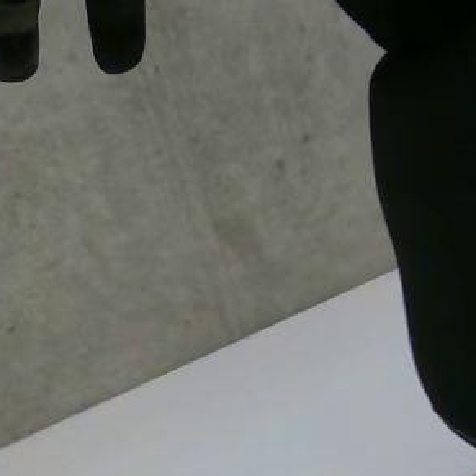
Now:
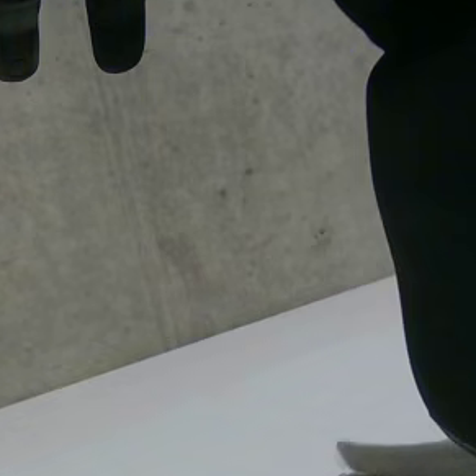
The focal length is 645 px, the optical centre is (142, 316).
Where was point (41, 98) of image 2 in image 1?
[75, 76]
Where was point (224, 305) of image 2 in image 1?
[289, 287]
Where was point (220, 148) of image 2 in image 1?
[273, 113]
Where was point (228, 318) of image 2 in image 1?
[293, 300]
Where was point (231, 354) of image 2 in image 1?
[309, 343]
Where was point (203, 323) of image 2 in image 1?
[268, 308]
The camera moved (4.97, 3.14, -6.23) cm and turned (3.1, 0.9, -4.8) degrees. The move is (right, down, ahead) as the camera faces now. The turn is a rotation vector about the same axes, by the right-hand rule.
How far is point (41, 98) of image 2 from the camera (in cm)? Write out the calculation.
Same point in image 1: (75, 76)
Lens distortion: small
Corrected for the turn = (75, 76) rotated by (-3.1, -0.9, 4.8) degrees = (85, 110)
Parallax in x = 85 - 41 = 44 px
Pixels from centre = 85 - 142 = -57 px
Depth = (focal length · move right - pixels from centre · move ahead) / parallax = (645 · 4.97 - (-57) · (-6.23)) / 44 = (3205.65 - 355.11) / 44 = 2850.54 / 44 = 64.8 cm
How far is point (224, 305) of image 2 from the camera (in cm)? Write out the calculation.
Same point in image 1: (289, 287)
Lens distortion: small
Corrected for the turn = (289, 287) rotated by (-3.1, -0.9, 4.8) degrees = (279, 334)
Parallax in x = 279 - 224 = 55 px
Pixels from centre = 279 - 142 = 137 px
Depth = (focal length · move right - pixels from centre · move ahead) / parallax = (645 · 4.97 - 137 · (-6.23)) / 55 = (3205.65 - (-853.51)) / 55 = 4059.16 / 55 = 73.8 cm
